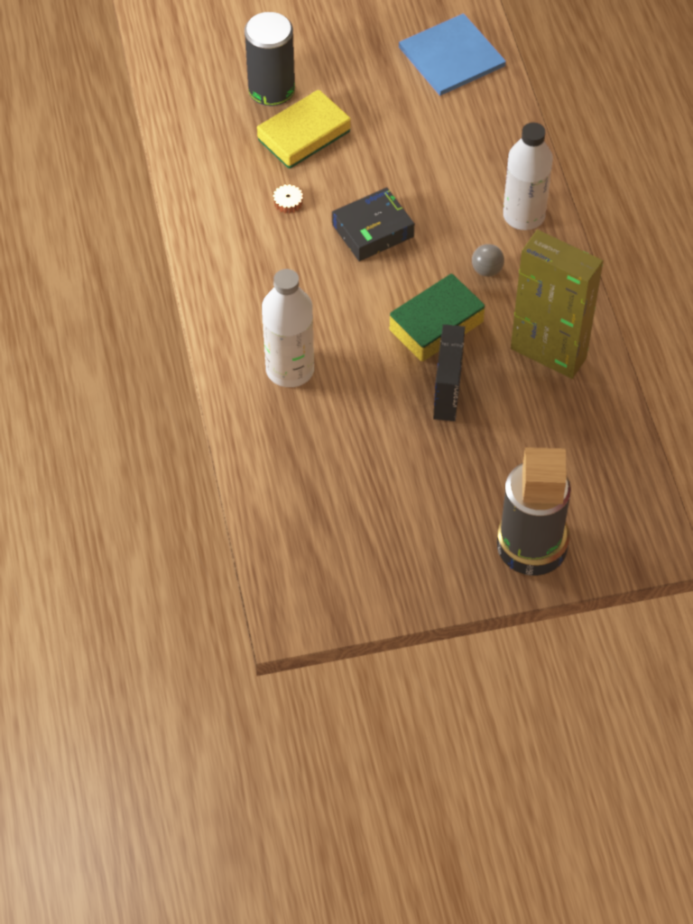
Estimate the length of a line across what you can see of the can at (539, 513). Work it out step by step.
Real size ≈ 7.2 cm
Edges: (504, 507), (566, 518)
Size in the image = √((566 - 504)² + (518 - 507)²) = 63 px
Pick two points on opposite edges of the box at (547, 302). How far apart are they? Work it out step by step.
Real size ≈ 9.7 cm
Edges: (516, 297), (594, 310)
Size in the image = √((594 - 516)² + (310 - 297)²) = 79 px
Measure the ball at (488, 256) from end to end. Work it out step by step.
Real size ≈ 4.2 cm
Edges: (488, 244), (488, 276)
Size in the image = 276 - 244 = 32 px
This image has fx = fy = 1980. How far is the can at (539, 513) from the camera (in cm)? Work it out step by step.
Distance = focal length × real size / size in the image = 1980 × 7.2 / 63 = 226.3 cm
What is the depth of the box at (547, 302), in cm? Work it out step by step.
Distance = focal length × real size / size in the image = 1980 × 9.7 / 79 = 243.1 cm
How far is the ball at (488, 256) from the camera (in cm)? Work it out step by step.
Distance = focal length × real size / size in the image = 1980 × 4.2 / 32 = 259.9 cm
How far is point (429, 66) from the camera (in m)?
2.79
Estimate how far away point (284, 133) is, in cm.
270.2
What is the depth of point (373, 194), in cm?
264.1
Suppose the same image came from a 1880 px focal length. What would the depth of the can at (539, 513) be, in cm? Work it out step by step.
Distance = focal length × real size / size in the image = 1880 × 7.2 / 63 = 214.9 cm
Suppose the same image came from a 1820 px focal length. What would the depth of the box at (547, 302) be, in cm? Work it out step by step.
Distance = focal length × real size / size in the image = 1820 × 9.7 / 79 = 223.5 cm
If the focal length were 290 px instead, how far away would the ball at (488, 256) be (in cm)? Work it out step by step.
Distance = focal length × real size / size in the image = 290 × 4.2 / 32 = 38.1 cm
